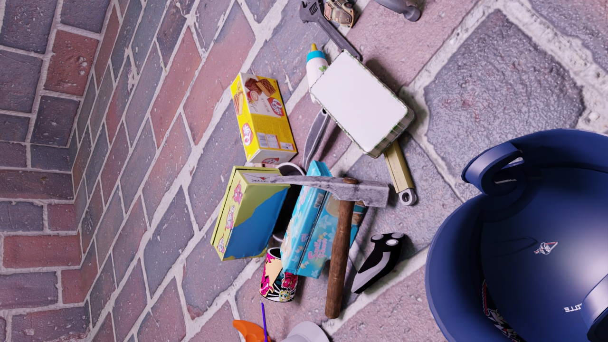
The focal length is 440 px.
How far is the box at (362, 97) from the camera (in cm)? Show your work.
Edges: (325, 70), (394, 139)
True span parallel to the image plane ~ 18.6 cm
Span in the image = sqrt((394 - 325)**2 + (139 - 70)**2) = 98 px
Distance = focal length * true span / span in the image = 440 * 18.6 / 98 = 83.5 cm
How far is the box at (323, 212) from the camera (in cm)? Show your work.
Edges: (324, 163), (285, 271)
True span parallel to the image plane ~ 23.9 cm
Span in the image = sqrt((324 - 285)**2 + (271 - 163)**2) = 115 px
Distance = focal length * true span / span in the image = 440 * 23.9 / 115 = 91.4 cm
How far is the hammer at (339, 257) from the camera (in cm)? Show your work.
Edges: (328, 176), (328, 318)
True span parallel to the image plane ~ 27.5 cm
Span in the image = 318 - 176 = 142 px
Distance = focal length * true span / span in the image = 440 * 27.5 / 142 = 85.2 cm
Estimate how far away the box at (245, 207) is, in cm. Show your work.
Edges: (264, 167), (236, 259)
True span parallel to the image plane ~ 22.3 cm
Span in the image = sqrt((264 - 236)**2 + (259 - 167)**2) = 96 px
Distance = focal length * true span / span in the image = 440 * 22.3 / 96 = 102.2 cm
